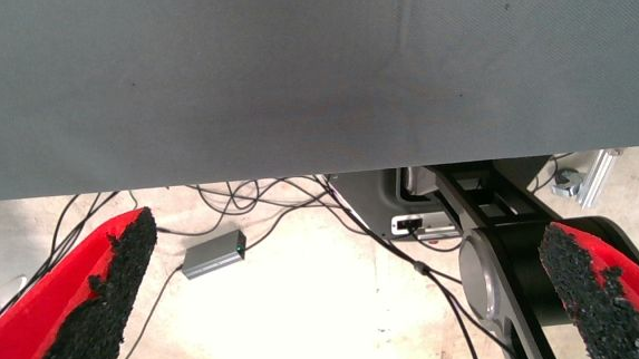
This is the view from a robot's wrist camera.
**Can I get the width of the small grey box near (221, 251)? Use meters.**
0.095 meters.

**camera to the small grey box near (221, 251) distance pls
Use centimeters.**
137.0 centimeters.

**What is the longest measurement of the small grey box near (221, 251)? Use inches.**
8.5 inches.

